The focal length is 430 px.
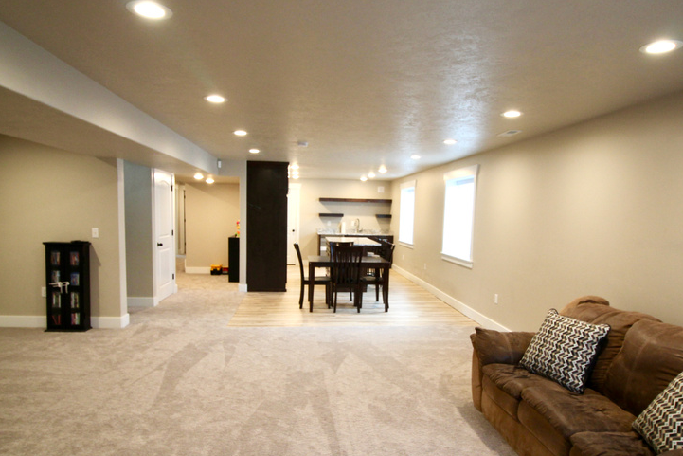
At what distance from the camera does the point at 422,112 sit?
3729 mm

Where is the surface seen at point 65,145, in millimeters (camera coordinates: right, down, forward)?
(-2632, -773, 4269)

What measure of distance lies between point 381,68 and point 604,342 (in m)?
2.25

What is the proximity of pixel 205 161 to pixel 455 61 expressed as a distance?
4.96 meters

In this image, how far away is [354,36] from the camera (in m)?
2.21

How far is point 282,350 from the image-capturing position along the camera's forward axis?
4.52m

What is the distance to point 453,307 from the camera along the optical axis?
675 cm

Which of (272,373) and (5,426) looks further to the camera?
(272,373)

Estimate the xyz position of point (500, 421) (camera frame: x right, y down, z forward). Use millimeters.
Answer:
(1072, 1302, 2775)

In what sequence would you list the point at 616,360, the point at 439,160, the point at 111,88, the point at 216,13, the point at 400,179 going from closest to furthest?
1. the point at 216,13
2. the point at 616,360
3. the point at 111,88
4. the point at 439,160
5. the point at 400,179

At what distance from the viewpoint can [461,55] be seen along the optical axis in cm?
241

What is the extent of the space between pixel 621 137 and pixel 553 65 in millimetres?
1380

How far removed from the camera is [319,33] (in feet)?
7.19

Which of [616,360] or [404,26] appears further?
[616,360]

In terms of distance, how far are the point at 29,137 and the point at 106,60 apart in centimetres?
170

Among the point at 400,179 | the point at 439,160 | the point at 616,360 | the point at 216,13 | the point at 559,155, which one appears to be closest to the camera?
the point at 216,13

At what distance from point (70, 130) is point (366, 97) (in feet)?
7.47

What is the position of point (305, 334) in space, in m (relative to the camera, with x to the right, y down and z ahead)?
(-0.43, 1.30, 5.16)

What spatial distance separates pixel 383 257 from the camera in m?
7.58

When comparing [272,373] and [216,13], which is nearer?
[216,13]

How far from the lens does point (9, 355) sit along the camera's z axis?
4.15 m

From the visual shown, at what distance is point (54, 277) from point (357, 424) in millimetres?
4123

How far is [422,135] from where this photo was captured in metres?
4.80
